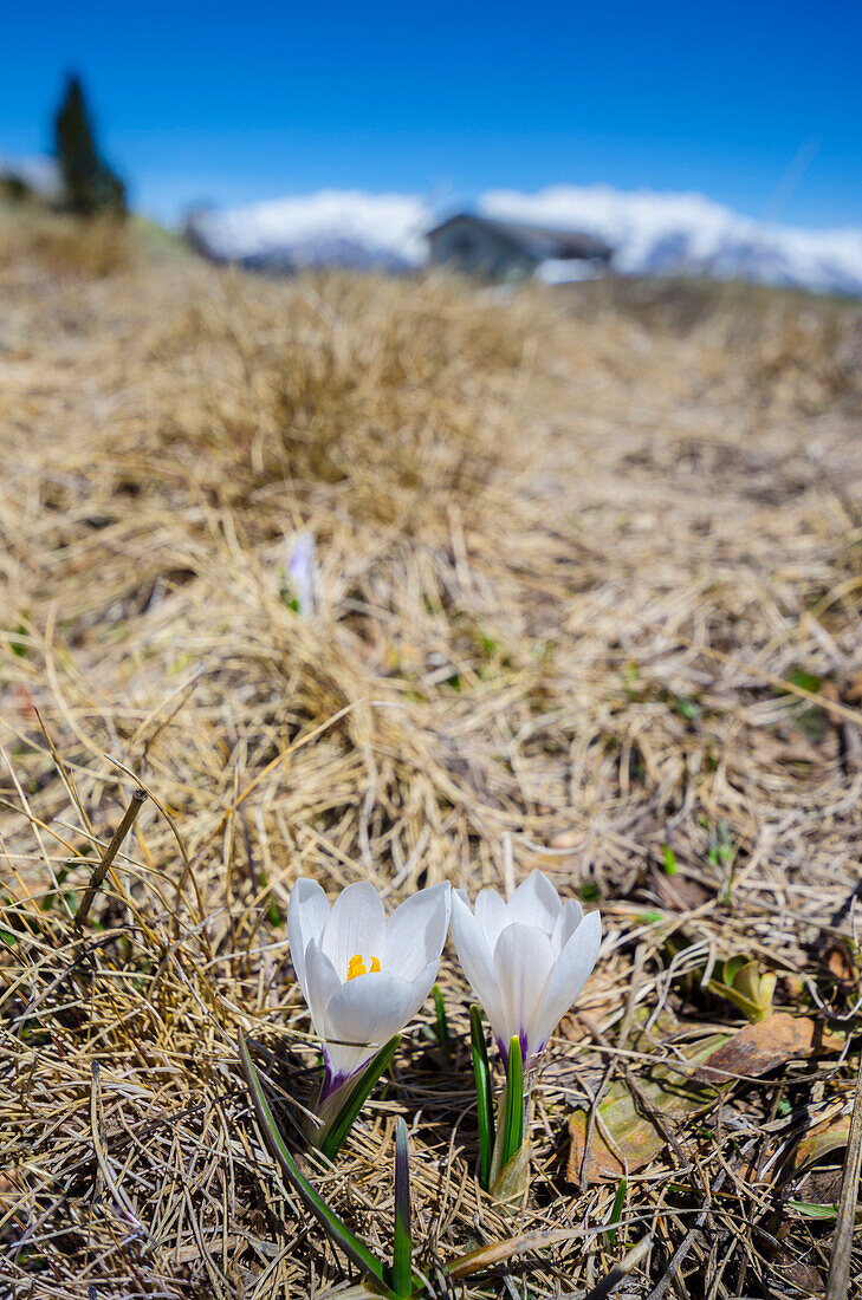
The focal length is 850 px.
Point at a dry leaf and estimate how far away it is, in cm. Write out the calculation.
Position in the image: (634, 1120)
Edges: (566, 1178), (726, 1040)
Apparent size = sqrt((726 - 566)^2 + (1178 - 1040)^2) = 211 px
Real size: about 4.9 cm
Depth = focal length * real size / apparent size = 850 * 4.9 / 211 = 19.7 cm
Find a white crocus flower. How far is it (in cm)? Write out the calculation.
Position in the image: (363, 966)
Edges: (322, 1102), (376, 891)
Apparent size = sqrt((376 - 322)^2 + (1102 - 891)^2) = 218 px
Real size: about 4.4 cm
Depth = focal length * real size / apparent size = 850 * 4.4 / 218 = 17.2 cm
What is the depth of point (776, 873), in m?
0.266
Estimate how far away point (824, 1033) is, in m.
0.214
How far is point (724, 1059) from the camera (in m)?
0.208
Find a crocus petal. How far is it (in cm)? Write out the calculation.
Position in the image: (570, 975)
Edges: (536, 1050), (597, 912)
Apparent size = sqrt((597 - 536)^2 + (1050 - 912)^2) = 151 px
Real size: about 2.9 cm
Depth = focal length * real size / apparent size = 850 * 2.9 / 151 = 16.3 cm
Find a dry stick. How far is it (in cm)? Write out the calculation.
Position in the image: (109, 855)
Edges: (76, 928), (142, 791)
Apparent size = sqrt((142 - 76)^2 + (928 - 791)^2) = 152 px
Real size: about 3.0 cm
Depth = focal length * real size / apparent size = 850 * 3.0 / 152 = 16.8 cm
